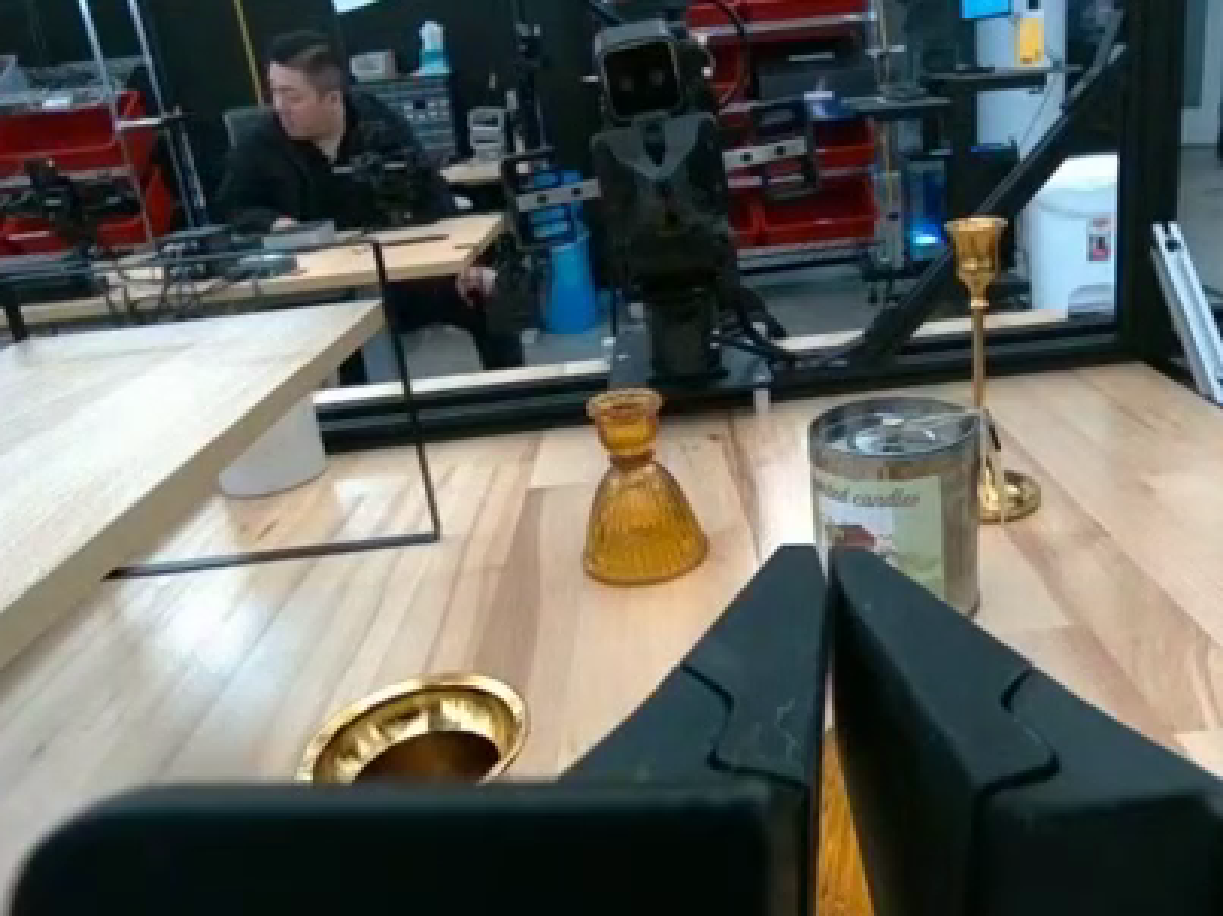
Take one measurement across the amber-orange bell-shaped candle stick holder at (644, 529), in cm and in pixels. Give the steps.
Actual span ≈ 10.2 cm
Edge pixels: (644, 389), (644, 583)
Span in the image = 583 - 389 = 194 px
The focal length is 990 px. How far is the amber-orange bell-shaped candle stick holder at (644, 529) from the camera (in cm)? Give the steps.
Depth = focal length * actual span / span in the image = 990 * 10.2 / 194 = 52.1 cm
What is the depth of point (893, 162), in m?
4.432
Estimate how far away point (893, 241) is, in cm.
460.6
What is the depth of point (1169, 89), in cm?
71.5
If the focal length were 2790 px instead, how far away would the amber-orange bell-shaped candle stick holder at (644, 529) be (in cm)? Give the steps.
Depth = focal length * actual span / span in the image = 2790 * 10.2 / 194 = 146.7 cm
